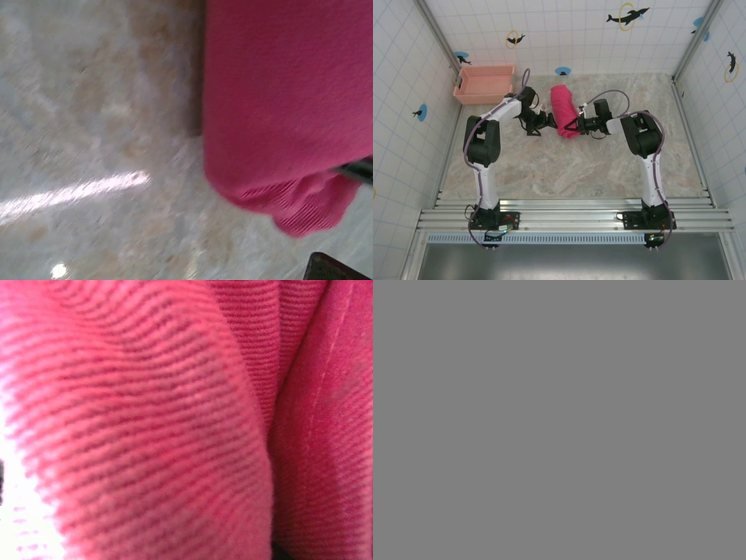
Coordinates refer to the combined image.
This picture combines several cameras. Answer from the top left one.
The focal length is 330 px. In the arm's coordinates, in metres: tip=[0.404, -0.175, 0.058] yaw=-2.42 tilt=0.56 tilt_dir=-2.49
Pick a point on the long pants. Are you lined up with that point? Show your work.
Long pants: at (293, 82)
Going straight down, the gripper lands at: (81, 192)
Offset right in the picture: about 0.054 m
Offset up in the picture: about 0.047 m
Picture right, in the arm's axes = (cos(yaw), sin(yaw)) = (cos(-2.42), sin(-2.42)) = (-0.751, -0.661)
Picture up, in the arm's axes = (-sin(yaw), cos(yaw)) = (0.661, -0.751)
Move = offset right * picture right + offset up * picture up = 0.054 * (-0.751, -0.661) + 0.047 * (0.661, -0.751) = (-0.009, -0.071) m
Goal = tip + move = (0.404, -0.175) + (-0.009, -0.071) = (0.395, -0.246) m
Distance to move = sqrt((-0.009)^2 + (-0.071)^2) = 0.072 m
Lined up (within 0.02 m)? 0.072 >= 0.02, so no
